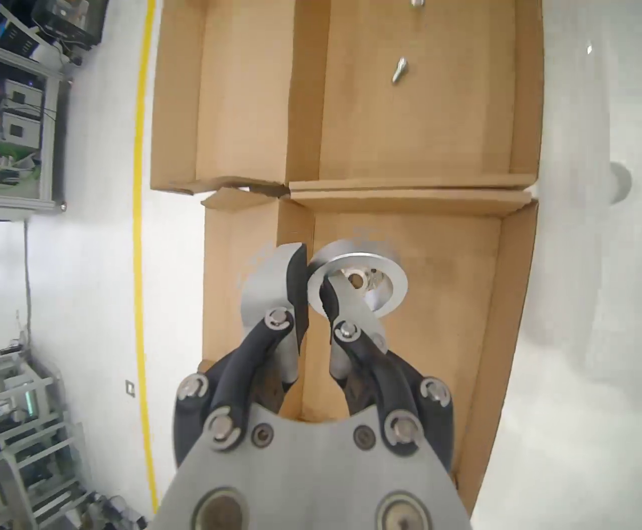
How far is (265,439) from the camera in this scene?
6.1cm

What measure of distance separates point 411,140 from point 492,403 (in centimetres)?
26.7

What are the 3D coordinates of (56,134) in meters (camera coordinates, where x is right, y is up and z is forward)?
(-2.392, 1.242, 2.019)

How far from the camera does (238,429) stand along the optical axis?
0.193 ft

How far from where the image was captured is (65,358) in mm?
2290

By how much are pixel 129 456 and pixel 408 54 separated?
3017 mm

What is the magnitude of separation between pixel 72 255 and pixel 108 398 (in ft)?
4.278

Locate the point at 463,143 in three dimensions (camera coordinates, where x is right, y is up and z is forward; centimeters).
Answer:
(15.1, 12.4, 23.2)

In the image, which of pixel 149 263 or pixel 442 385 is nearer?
pixel 442 385

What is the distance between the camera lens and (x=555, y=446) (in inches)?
8.53

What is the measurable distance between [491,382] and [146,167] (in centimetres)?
192.2

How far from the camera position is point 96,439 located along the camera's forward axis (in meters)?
2.170

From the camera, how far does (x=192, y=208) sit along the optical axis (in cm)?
132.9

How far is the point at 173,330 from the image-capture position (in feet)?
4.994

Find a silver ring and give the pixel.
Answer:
[363,249]

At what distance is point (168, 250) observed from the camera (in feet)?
4.754

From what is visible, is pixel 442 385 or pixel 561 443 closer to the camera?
pixel 442 385

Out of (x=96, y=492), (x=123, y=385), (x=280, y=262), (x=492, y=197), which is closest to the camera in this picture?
(x=280, y=262)
